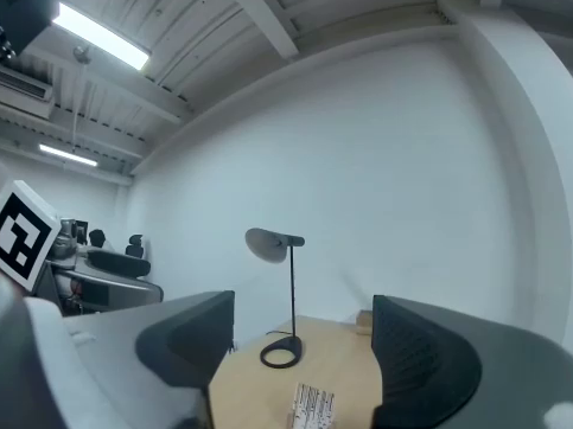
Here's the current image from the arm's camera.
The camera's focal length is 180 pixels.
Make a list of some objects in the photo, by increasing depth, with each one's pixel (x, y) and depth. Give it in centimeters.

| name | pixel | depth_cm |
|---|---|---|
| desk lamp | [272, 247] | 61.2 |
| black office chair | [134, 249] | 224.3 |

